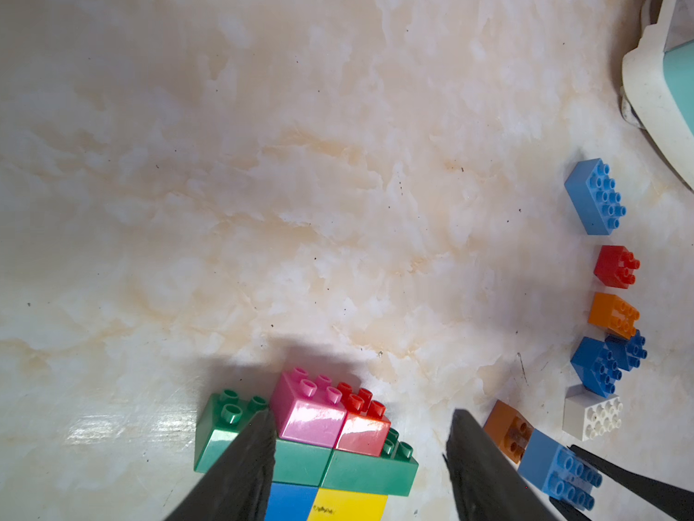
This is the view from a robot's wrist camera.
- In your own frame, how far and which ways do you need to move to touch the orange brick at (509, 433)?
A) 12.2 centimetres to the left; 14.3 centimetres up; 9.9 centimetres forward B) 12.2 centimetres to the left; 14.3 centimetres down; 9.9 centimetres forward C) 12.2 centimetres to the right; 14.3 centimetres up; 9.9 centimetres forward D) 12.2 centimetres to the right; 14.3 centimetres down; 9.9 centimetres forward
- D
